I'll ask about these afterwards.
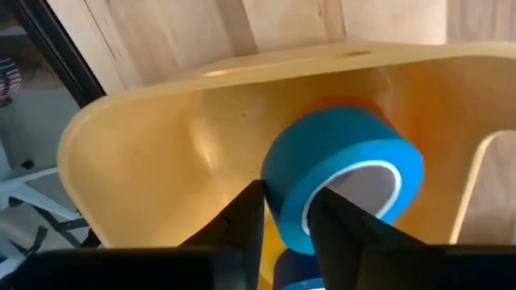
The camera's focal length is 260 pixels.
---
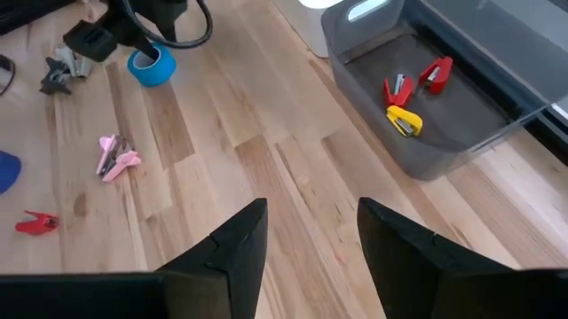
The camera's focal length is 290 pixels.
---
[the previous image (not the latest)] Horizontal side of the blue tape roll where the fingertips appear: left
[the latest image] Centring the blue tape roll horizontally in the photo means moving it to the right.
